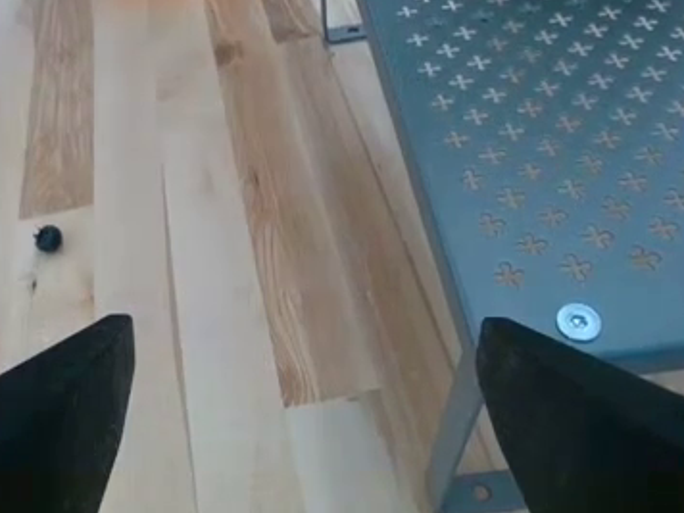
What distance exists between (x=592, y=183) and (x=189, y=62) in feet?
1.064

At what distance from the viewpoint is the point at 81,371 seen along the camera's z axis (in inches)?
3.12

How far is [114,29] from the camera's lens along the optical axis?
45.3 cm

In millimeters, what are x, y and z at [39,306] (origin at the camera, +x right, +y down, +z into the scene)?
(-160, 27, 314)

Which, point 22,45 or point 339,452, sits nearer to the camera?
point 339,452

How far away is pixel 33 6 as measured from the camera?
47.8 centimetres

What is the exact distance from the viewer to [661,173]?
0.588 ft

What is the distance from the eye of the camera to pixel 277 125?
15.24 inches

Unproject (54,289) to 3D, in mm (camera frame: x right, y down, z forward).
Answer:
(-154, 18, 320)

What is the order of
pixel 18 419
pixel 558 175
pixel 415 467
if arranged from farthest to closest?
pixel 415 467 → pixel 558 175 → pixel 18 419

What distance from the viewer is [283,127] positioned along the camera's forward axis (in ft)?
1.266

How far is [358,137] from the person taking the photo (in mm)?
379

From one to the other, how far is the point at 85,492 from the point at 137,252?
0.264 meters

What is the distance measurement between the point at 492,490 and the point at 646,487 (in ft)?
0.663

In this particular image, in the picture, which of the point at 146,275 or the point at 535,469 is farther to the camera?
the point at 146,275

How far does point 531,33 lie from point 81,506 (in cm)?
19.8

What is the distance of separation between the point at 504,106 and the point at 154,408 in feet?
0.646

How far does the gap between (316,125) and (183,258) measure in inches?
4.73

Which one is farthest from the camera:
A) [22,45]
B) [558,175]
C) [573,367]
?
[22,45]

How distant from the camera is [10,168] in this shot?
0.372 m

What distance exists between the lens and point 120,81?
1.371 ft

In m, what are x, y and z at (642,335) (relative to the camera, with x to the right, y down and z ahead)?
(0.067, 0.018, 0.152)

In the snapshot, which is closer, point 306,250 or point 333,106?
point 306,250
